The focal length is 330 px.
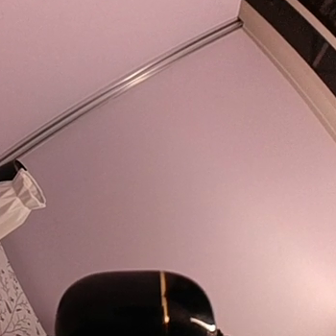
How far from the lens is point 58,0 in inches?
21.82

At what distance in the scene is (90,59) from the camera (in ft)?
2.52

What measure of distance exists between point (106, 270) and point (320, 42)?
2085mm

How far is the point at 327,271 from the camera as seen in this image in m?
0.75

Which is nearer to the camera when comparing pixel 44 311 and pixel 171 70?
pixel 44 311

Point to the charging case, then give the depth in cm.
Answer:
[137, 330], 7.4 cm

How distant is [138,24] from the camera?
75.7 cm

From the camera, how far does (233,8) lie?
92.2 cm

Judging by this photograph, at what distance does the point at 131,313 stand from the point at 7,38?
0.63m

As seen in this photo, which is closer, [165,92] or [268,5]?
[165,92]

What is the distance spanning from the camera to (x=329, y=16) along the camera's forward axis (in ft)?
6.24

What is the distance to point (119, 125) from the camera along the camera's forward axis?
89.7 cm

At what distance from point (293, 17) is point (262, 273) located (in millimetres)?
1990

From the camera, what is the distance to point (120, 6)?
0.67 meters

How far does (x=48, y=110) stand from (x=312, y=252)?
2.587 ft

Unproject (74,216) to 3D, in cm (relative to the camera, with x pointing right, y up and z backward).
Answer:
(-24.4, -12.6, -82.5)

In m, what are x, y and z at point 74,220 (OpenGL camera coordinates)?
(-0.243, -0.136, -0.822)

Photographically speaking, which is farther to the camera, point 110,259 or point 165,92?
point 165,92
